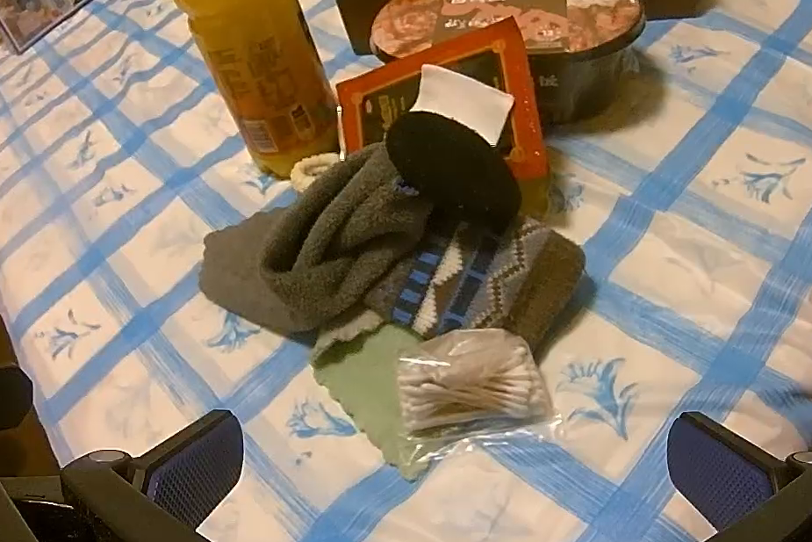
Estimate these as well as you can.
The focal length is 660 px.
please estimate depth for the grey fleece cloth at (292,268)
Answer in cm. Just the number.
39.2

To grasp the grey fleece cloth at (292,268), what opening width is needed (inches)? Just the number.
2.8

